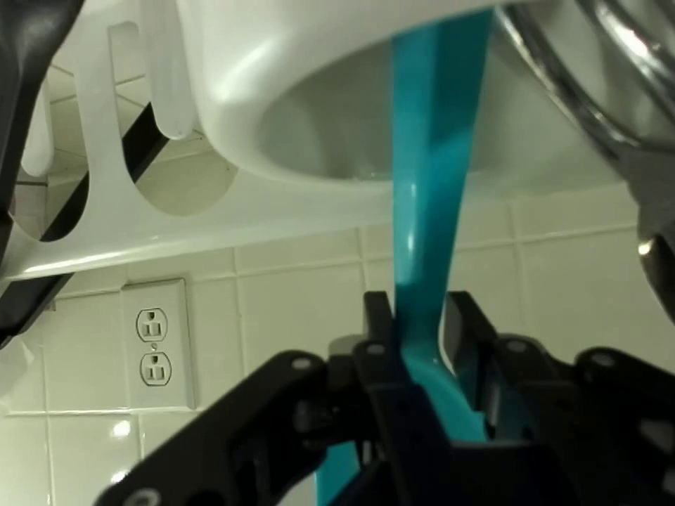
**Question:** How far would I have to move to get from the spoon @ (x=671, y=277) to the surface at (x=568, y=107) in a straight line?
**Answer:** roughly 5.3 centimeters

**Question:** Depth reading at the spoon @ (x=671, y=277)?
**Answer:** roughly 13.8 centimeters

**Question:** Tell me the distance between the camera and the white mug @ (x=298, y=42).
**Answer:** roughly 7.8 centimeters

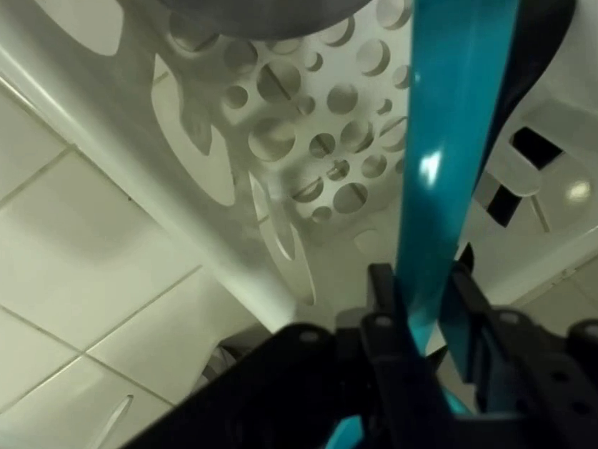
**Question:** How far would I have to move to get from the blue utensil @ (x=451, y=116) to the surface at (x=583, y=99) in a straight line?
**Answer:** roughly 26.3 centimeters

**Question:** Depth reading at the blue utensil @ (x=451, y=116)?
**Answer:** roughly 11.2 centimeters

**Question:** Tell me the distance between the camera and the surface at (x=11, y=248).
**Answer:** roughly 32.2 centimeters

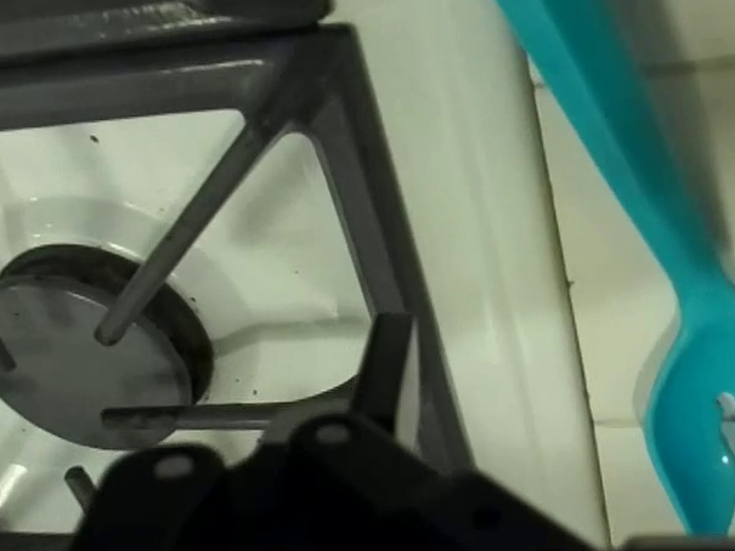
**Question:** How far would I have to move to get from the surface at (x=171, y=482) to the surface at (x=188, y=257) in a straight line?
**Answer:** roughly 21.6 centimeters

**Question:** Depth reading at the blue fork @ (x=606, y=104)?
**Answer:** roughly 18.7 centimeters

**Question:** Tell me the distance between the camera and the surface at (x=199, y=23).
**Answer:** roughly 22.2 centimeters

